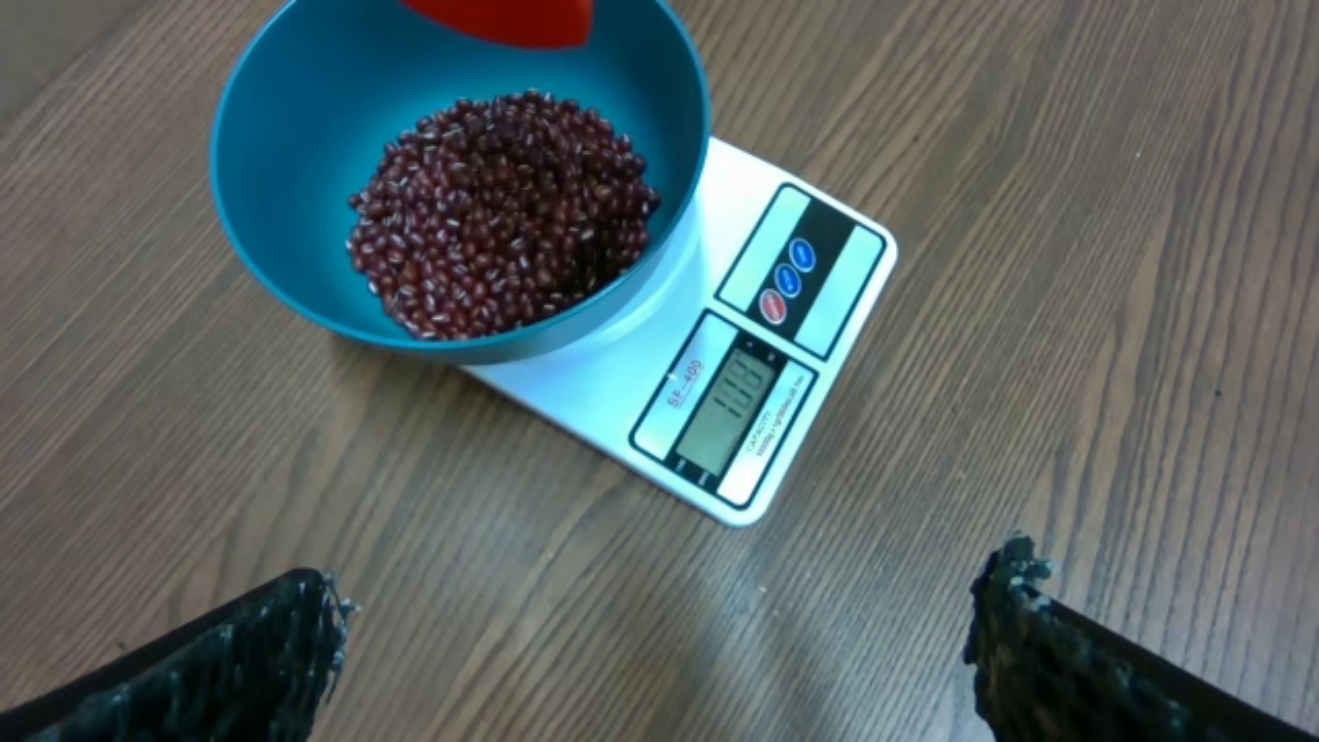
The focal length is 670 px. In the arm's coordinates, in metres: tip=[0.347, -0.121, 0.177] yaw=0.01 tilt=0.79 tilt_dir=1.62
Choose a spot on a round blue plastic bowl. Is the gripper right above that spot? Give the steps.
Round blue plastic bowl: pixel (351, 69)
Spot straight below the gripper: (675, 608)
Gap right in the picture ≈ -0.129 m
Gap up in the picture ≈ 0.201 m
Picture right, in the arm's axes = (cos(yaw), sin(yaw)) = (cos(0.01), sin(0.01)) = (1.000, 0.010)
Picture up, in the arm's axes = (-sin(yaw), cos(yaw)) = (-0.010, 1.000)
Move = gap right × picture right + gap up × picture up = -0.129 × (1.000, 0.010) + 0.201 × (-0.010, 1.000) = (-0.131, 0.200) m
Goal = tip + move = (0.347, -0.121) + (-0.131, 0.200) = (0.216, 0.079) m
Length of the move = √((-0.131)² + 0.200²) = 0.239 m
Lined up (within 0.02 m)? 0.239 ≥ 0.02, so no
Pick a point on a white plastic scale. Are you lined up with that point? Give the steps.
White plastic scale: pixel (689, 388)
Spot straight below the gripper: (675, 608)
Gap right in the picture ≈ 0.005 m
Gap up in the picture ≈ 0.086 m
Picture right, in the arm's axes = (cos(yaw), sin(yaw)) = (cos(0.01), sin(0.01)) = (1.000, 0.010)
Picture up, in the arm's axes = (-sin(yaw), cos(yaw)) = (-0.010, 1.000)
Move = gap right × picture right + gap up × picture up = 0.005 × (1.000, 0.010) + 0.086 × (-0.010, 1.000) = (0.004, 0.086) m
Goal = tip + move = (0.347, -0.121) + (0.004, 0.086) = (0.351, -0.035) m
Length of the move = √(0.004² + 0.086²) = 0.086 m
Lined up (within 0.02 m)? 0.086 ≥ 0.02, so no
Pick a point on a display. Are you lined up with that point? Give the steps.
Display: pixel (722, 421)
Spot straight below the gripper: (675, 608)
Gap right in the picture ≈ 0.019 m
Gap up in the picture ≈ 0.073 m
Picture right, in the arm's axes = (cos(yaw), sin(yaw)) = (cos(0.01), sin(0.01)) = (1.000, 0.010)
Picture up, in the arm's axes = (-sin(yaw), cos(yaw)) = (-0.010, 1.000)
Move = gap right × picture right + gap up × picture up = 0.019 × (1.000, 0.010) + 0.073 × (-0.010, 1.000) = (0.018, 0.073) m
Goal = tip + move = (0.347, -0.121) + (0.018, 0.073) = (0.365, -0.048) m
Length of the move = √(0.018² + 0.073²) = 0.075 m
Lined up (within 0.02 m)? 0.075 ≥ 0.02, so no
